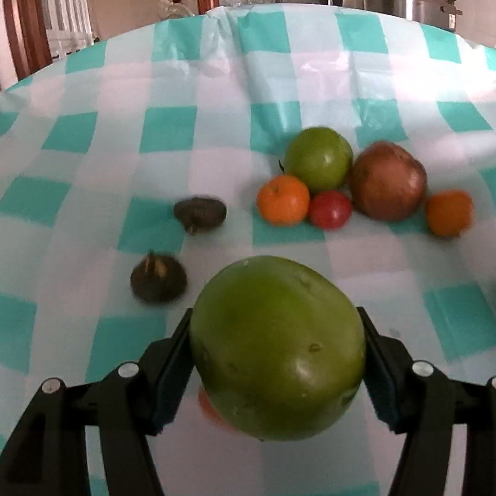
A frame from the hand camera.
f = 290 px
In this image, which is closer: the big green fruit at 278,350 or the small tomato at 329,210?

The big green fruit.

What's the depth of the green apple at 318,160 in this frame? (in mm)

214mm.

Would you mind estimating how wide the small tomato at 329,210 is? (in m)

0.032m.

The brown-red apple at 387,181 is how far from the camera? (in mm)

190mm.

